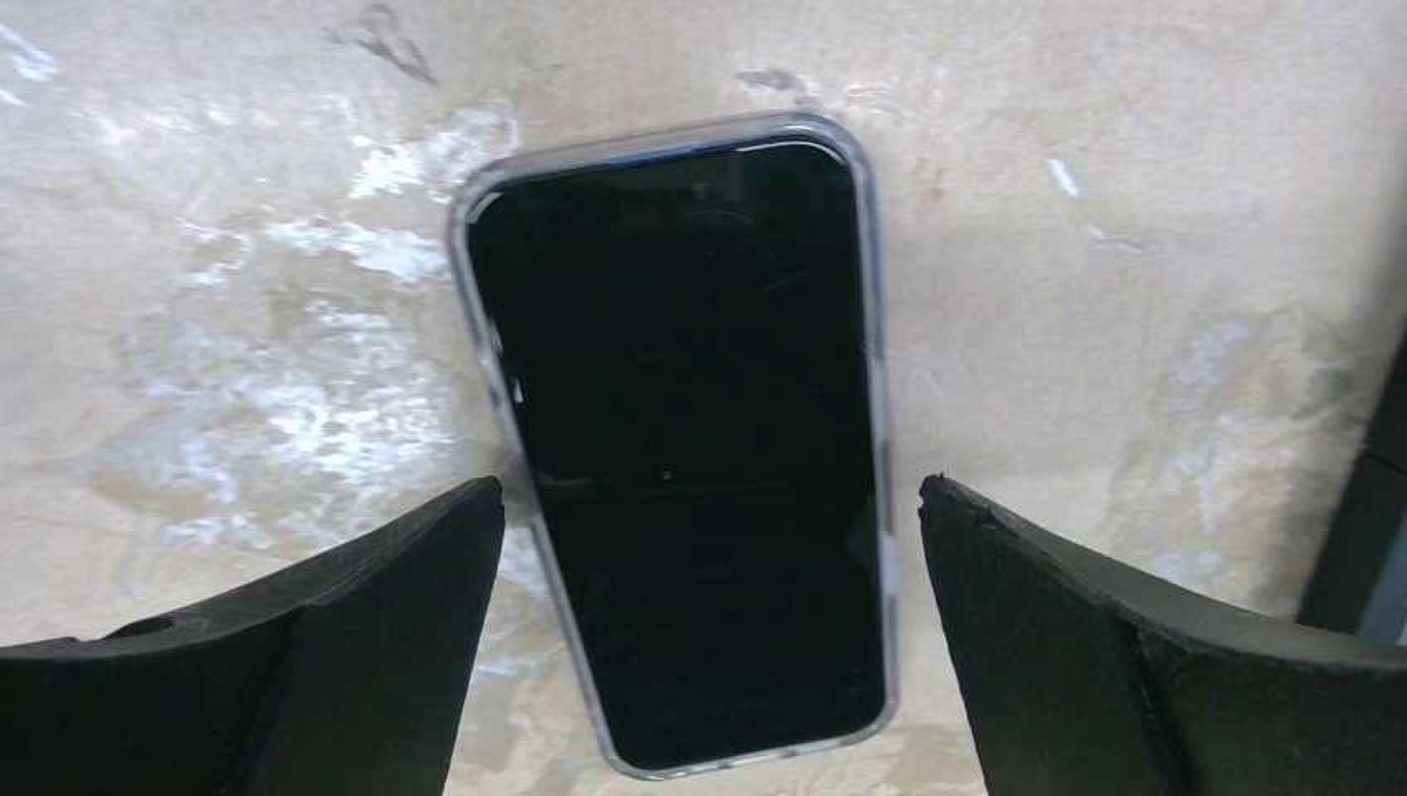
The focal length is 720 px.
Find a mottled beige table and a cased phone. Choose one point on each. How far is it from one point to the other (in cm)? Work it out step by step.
Mottled beige table: at (1162, 249), depth ≈ 14.9 cm
Cased phone: at (681, 450), depth ≈ 15.0 cm
Gap in the image plane ≈ 10.9 cm
Depth gap = 15.0 - 14.9 = 0.1 cm
Straight-line distance = √(gap in the image plane² + depth gap²) = √(10.9² + 0.1²) = 10.9 cm
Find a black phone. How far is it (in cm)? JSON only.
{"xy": [664, 332], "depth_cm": 14.2}
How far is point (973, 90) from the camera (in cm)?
13.3
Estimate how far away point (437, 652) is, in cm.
11.4
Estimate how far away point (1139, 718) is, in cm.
7.2
